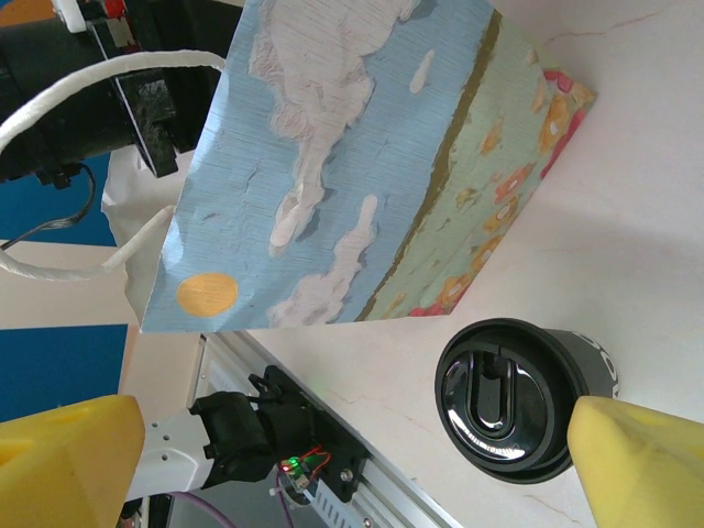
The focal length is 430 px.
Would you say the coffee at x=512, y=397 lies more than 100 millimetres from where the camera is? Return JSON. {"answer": true}
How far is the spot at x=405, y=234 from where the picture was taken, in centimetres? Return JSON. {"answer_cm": 26.4}
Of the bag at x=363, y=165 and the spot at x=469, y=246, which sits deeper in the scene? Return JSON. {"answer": "spot at x=469, y=246"}
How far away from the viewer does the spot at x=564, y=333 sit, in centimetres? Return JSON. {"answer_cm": 27.3}
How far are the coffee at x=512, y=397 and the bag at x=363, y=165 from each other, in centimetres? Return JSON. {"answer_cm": 14.0}
